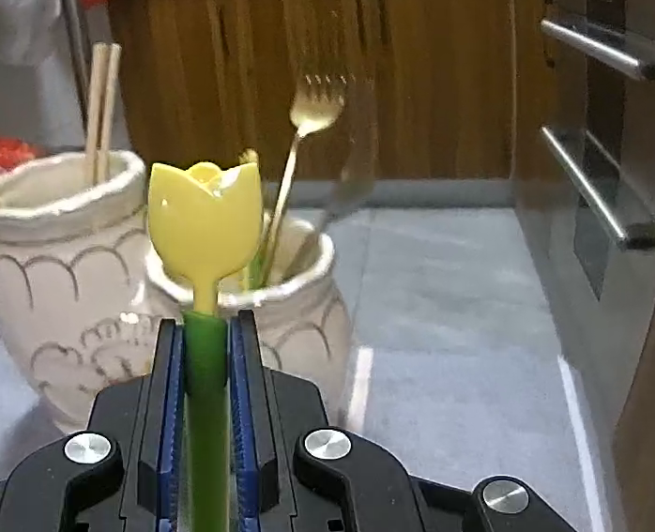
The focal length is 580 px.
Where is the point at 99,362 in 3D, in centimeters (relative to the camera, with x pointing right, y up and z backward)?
(-9.8, -4.4, -23.6)

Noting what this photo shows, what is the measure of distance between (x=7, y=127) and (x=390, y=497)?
1.340 metres

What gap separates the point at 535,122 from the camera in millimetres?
1323

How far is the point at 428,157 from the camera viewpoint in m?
1.678

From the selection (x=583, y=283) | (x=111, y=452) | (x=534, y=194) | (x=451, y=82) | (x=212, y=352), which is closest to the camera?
(x=111, y=452)

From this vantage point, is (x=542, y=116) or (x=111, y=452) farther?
(x=542, y=116)

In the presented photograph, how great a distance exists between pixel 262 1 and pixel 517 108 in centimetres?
79.0

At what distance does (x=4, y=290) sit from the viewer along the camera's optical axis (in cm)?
22.5

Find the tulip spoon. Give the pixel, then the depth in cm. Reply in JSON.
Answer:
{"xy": [203, 213], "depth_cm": 11.4}

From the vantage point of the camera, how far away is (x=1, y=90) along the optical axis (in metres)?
1.106

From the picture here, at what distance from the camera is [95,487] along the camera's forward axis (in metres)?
0.073

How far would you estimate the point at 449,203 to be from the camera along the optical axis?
1735 mm

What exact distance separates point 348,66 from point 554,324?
900 mm

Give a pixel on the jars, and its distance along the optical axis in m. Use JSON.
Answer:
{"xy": [63, 268], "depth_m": 0.221}

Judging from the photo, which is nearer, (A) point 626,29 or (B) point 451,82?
(A) point 626,29

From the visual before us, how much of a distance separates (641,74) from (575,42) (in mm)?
252

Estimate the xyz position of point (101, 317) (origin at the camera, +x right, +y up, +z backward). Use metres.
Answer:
(-0.094, -0.023, -0.230)

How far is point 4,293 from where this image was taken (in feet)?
0.740

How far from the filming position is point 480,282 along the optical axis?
1.370 m
